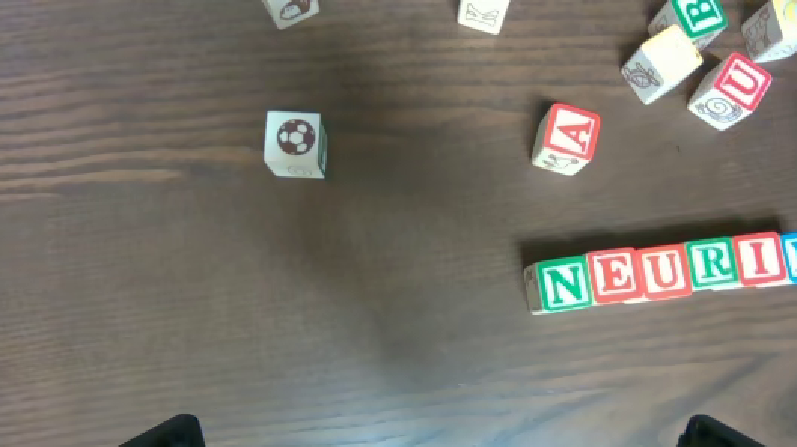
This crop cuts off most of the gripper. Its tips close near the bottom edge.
Question: From the fingertips, how far forward (along the gripper axis) is the cube at (x=666, y=59)? Use m.
Answer: Roughly 0.251 m ahead of the tips.

Question: How far left or right should I steer the arm to line up with the cube at (x=666, y=59)? Use m.
Answer: From here, 0.138 m right.

Question: What vertical correction in the tool frame aligns the tool tip with the cube at (x=666, y=59)? Use m.
Answer: About 0.058 m up.

